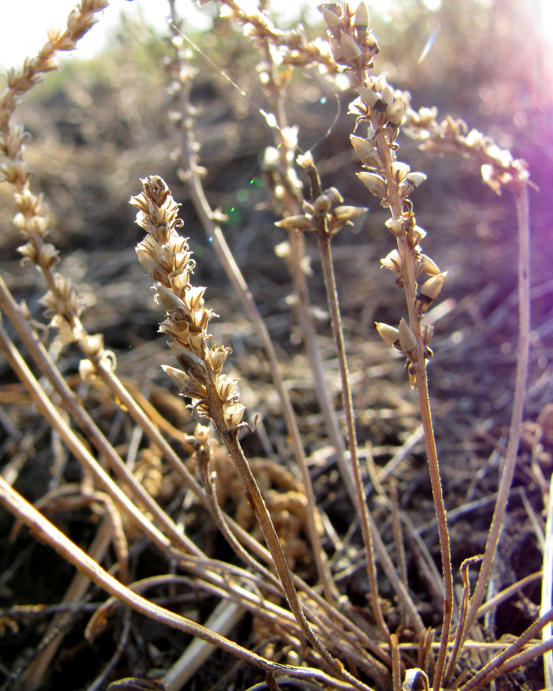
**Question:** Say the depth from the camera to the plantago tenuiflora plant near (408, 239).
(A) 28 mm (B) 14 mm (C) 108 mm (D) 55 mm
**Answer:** D

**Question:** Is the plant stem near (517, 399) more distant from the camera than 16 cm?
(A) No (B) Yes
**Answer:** A

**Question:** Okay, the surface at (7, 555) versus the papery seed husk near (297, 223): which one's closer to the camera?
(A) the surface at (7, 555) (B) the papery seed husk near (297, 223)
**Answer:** B

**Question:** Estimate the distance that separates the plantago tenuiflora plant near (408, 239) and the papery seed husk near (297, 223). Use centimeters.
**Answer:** 1.2 cm

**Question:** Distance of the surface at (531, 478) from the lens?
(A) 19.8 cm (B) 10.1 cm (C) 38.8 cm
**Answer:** B

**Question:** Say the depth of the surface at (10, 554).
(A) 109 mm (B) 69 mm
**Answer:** A

